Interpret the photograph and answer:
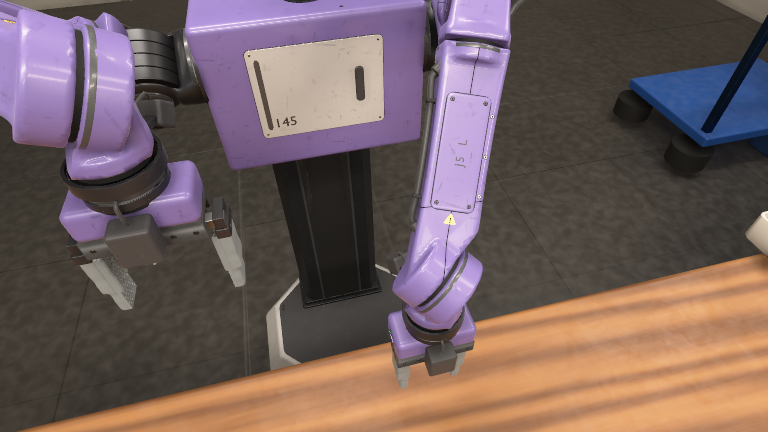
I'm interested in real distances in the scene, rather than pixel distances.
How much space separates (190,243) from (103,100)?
70.21 inches

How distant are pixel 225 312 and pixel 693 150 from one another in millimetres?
2155

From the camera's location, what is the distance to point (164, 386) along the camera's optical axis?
148.8cm

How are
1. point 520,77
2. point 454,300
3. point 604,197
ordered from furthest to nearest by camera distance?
point 520,77
point 604,197
point 454,300

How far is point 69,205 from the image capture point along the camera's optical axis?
33.7cm

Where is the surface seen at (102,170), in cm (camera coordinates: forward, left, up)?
(30.3, 18.8, 3.0)

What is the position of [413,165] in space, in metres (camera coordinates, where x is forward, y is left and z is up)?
(2.252, -0.147, 0.251)

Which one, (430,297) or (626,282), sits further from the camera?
(626,282)

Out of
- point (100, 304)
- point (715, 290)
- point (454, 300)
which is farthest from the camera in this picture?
point (100, 304)

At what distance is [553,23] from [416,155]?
1891 mm

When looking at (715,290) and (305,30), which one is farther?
(715,290)

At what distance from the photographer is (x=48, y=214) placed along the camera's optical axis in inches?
80.88

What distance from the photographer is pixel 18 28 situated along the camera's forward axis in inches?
9.85

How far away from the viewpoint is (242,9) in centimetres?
62.8

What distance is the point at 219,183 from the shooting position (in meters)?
2.18

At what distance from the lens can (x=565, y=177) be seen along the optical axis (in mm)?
2171

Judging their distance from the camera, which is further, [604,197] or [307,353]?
[604,197]

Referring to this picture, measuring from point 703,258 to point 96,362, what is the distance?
7.569 ft

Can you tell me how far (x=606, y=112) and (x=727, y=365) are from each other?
2.15m

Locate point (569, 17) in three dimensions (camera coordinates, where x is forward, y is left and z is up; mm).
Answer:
(3434, -1407, 1505)

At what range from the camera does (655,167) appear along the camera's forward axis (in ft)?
7.25

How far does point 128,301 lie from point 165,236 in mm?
108

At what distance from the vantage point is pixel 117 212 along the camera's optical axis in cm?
32.1
